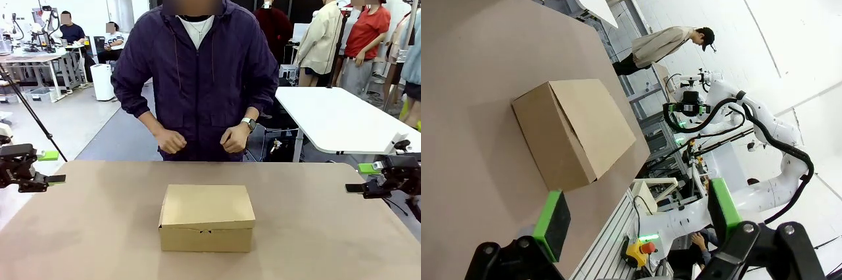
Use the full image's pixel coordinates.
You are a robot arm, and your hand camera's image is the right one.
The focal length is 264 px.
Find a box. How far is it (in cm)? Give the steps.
Pixel: (575, 129)
Endpoints: (550, 81), (599, 178)
Apparent size = √((599 - 550)² + (178 - 81)²) = 109 px
Actual size ≈ 17.7 cm
Depth = focal length · actual size / apparent size = 264 · 17.7 / 109 = 42.9 cm
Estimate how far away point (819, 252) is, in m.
2.089
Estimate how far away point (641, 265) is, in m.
0.786
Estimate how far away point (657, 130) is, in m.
2.929
